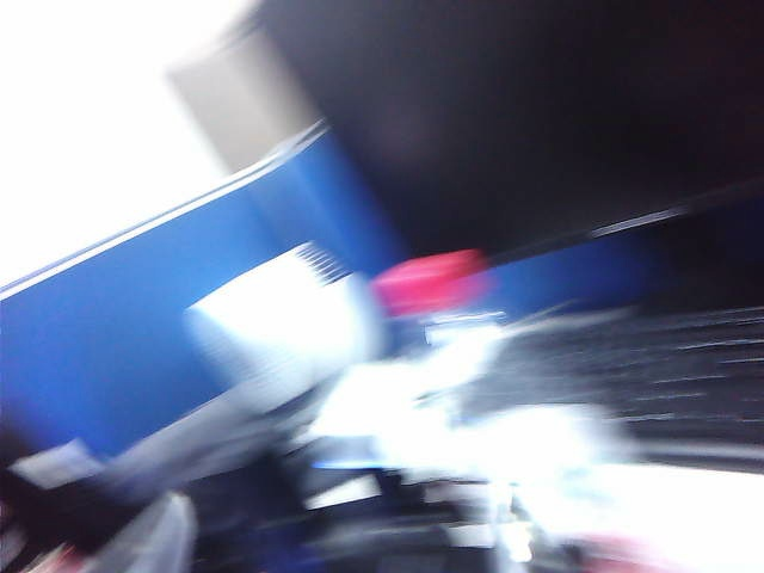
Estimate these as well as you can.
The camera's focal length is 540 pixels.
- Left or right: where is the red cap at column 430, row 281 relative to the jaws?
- I'm going with right.
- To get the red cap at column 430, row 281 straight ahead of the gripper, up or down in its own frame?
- The gripper should go down.
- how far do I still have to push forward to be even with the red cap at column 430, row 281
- It's 13.6 centimeters.
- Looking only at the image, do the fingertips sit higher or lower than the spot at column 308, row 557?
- The fingertips are higher in the image.
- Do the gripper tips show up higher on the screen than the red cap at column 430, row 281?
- No.
